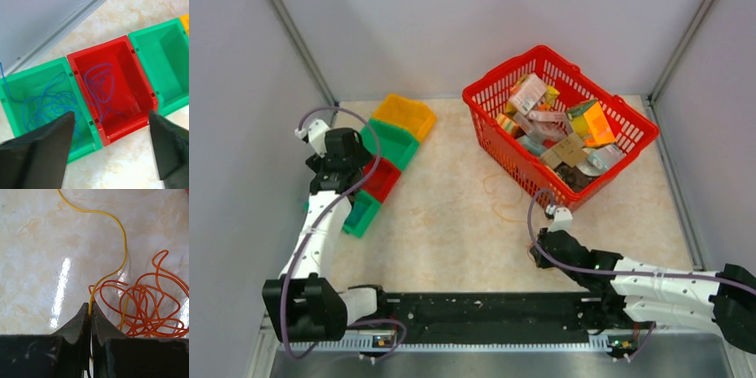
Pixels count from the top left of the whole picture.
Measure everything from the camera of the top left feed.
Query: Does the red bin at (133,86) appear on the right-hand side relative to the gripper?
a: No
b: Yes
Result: b: Yes
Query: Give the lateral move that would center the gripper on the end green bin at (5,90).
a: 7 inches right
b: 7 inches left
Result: b: 7 inches left
